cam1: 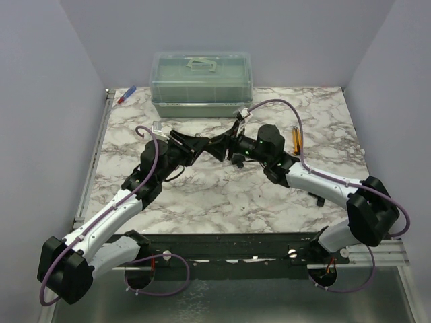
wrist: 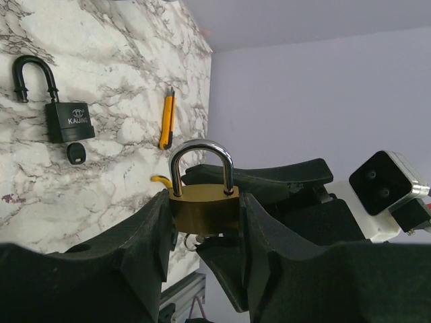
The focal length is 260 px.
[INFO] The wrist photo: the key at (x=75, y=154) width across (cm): 2.4
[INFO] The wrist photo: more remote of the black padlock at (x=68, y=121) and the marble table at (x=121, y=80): marble table
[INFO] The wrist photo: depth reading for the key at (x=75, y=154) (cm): 33.8
